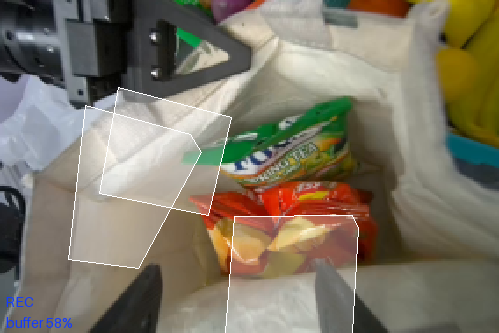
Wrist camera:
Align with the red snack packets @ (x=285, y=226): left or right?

right

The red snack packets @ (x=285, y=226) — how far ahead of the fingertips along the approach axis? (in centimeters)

~8.9 centimetres

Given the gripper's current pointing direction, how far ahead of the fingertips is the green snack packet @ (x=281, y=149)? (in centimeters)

~10.5 centimetres

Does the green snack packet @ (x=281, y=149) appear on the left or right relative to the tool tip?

right

